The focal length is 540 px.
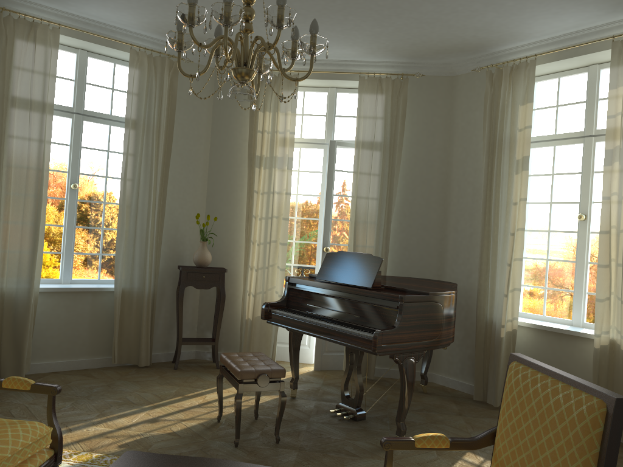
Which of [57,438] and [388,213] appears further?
[388,213]

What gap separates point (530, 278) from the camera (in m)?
5.62

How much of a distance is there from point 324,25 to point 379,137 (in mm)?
1430

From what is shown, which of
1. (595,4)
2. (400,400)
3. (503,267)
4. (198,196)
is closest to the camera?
(400,400)

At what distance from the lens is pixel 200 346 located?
6450 mm

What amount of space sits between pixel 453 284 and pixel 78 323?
12.6ft

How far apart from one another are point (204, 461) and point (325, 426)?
2.15 meters

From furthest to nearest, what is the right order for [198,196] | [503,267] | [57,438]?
[198,196] > [503,267] > [57,438]

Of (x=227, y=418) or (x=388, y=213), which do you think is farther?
(x=388, y=213)

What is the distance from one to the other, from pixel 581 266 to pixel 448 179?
66.5 inches

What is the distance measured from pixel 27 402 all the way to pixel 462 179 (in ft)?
15.6

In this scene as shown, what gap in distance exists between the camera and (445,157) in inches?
242

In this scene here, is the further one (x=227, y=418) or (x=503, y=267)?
(x=503, y=267)

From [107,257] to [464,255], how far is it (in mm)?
3981

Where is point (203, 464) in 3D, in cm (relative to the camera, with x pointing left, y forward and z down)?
(48, 240, 103)

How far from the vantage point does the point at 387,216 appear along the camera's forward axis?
5996mm

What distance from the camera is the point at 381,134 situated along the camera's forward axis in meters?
6.10

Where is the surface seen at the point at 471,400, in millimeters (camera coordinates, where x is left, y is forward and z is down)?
(-1623, 5483, 1697)

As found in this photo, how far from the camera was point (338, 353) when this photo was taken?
638 cm

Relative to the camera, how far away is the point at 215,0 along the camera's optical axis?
15.9 feet

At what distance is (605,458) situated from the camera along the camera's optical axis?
1.73m

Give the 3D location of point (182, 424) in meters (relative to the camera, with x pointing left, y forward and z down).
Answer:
(1.01, 4.24, 1.50)

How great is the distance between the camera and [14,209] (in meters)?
5.08
